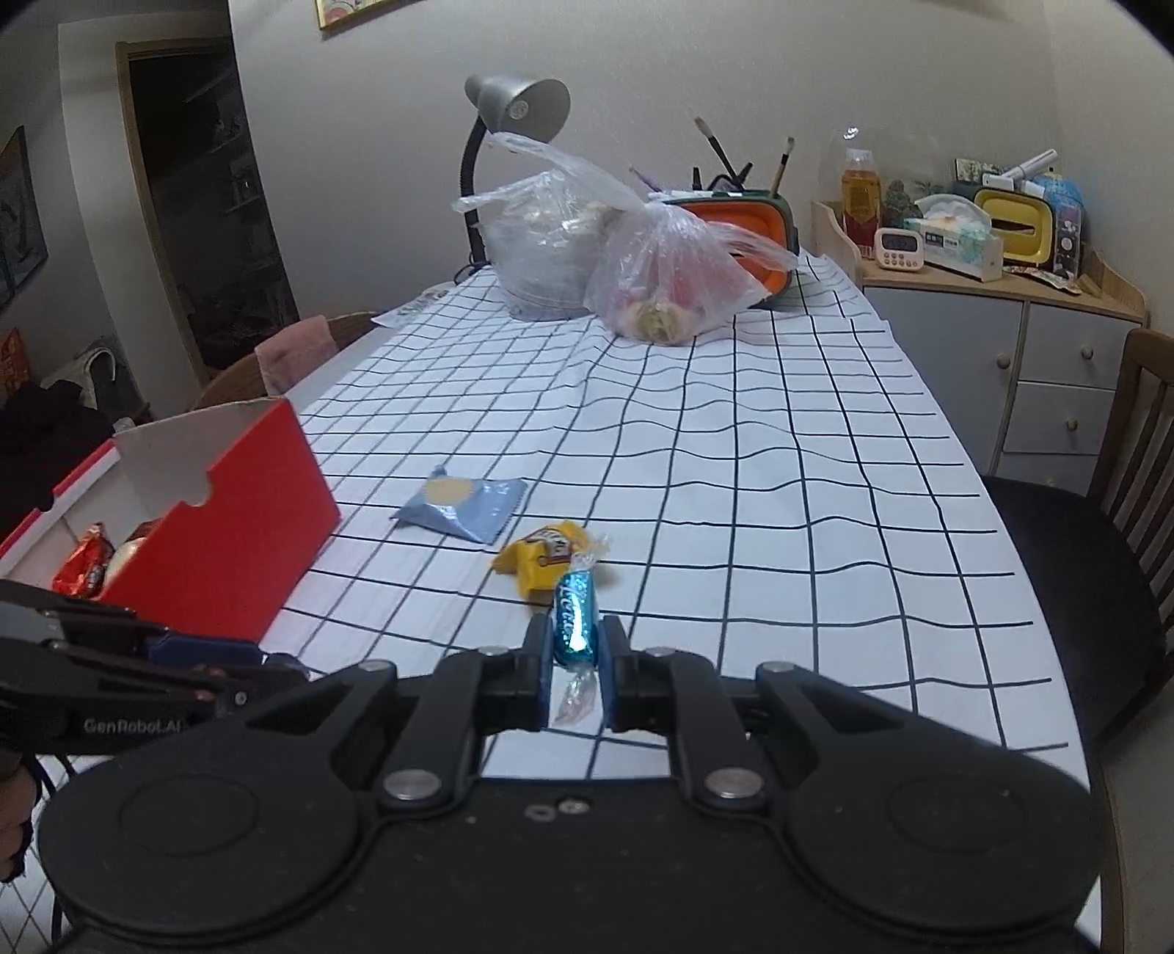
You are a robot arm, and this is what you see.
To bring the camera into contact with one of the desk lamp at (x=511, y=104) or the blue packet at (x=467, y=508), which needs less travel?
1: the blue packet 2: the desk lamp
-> 1
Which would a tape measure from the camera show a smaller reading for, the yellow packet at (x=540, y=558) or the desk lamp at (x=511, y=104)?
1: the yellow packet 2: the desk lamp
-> 1
